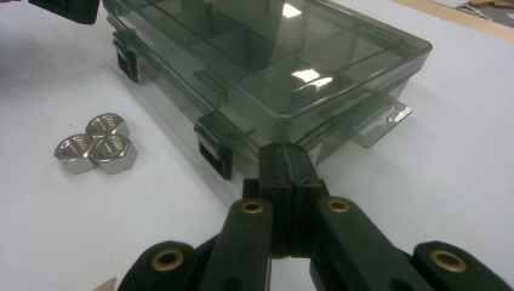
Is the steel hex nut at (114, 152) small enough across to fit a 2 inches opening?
Yes.
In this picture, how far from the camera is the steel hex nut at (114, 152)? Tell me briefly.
Roughly 5.9 inches from the viewpoint.
